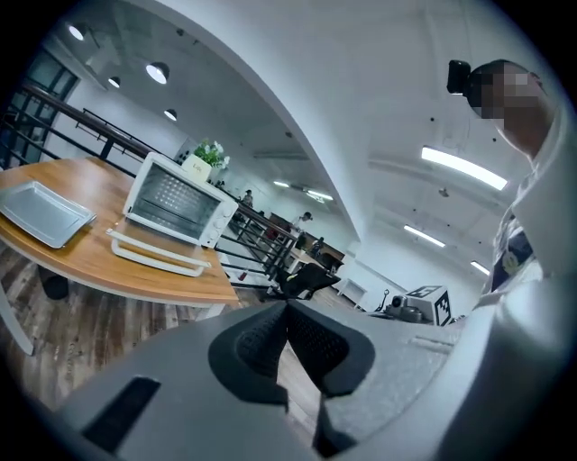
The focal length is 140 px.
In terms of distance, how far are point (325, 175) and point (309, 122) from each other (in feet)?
3.161

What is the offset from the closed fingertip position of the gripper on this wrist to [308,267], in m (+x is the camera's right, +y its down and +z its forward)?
(0.234, 0.362, 1.410)

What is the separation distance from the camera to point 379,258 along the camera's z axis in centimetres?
451.8

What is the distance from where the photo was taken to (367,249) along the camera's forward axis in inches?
192.28

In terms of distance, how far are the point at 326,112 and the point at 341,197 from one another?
5.459 ft

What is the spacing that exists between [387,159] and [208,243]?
3.431 meters

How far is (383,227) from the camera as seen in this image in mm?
4791

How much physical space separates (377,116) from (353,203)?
6.694 feet

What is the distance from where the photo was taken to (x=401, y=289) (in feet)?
12.068

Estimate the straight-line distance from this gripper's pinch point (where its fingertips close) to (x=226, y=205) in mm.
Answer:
583

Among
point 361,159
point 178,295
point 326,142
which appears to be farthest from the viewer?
point 361,159

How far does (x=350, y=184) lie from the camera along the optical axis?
2794mm

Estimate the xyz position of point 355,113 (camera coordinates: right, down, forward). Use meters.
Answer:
(1.148, -1.997, 1.731)

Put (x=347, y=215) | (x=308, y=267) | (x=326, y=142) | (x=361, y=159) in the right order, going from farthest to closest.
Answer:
(x=347, y=215) → (x=361, y=159) → (x=326, y=142) → (x=308, y=267)

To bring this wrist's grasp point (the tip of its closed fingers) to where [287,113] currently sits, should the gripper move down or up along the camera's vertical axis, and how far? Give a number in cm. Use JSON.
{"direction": "up", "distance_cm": 148.2}

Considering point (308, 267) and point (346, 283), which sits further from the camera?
point (346, 283)

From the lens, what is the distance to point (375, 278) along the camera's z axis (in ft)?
14.226

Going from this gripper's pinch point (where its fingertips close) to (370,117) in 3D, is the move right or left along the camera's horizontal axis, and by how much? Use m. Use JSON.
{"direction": "right", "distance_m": 1.402}

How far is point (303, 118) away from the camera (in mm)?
1452

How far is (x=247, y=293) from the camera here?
1828 millimetres

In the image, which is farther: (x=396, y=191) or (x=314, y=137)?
(x=396, y=191)

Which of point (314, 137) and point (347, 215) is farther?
point (347, 215)

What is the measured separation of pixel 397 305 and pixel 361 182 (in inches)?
140.66

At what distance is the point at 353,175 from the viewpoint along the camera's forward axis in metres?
2.721

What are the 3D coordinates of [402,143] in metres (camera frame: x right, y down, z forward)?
(2.038, -1.570, 1.736)

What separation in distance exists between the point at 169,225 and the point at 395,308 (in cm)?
81.3

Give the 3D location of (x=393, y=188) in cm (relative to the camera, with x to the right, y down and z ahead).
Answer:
(271.1, -110.9, 289.4)
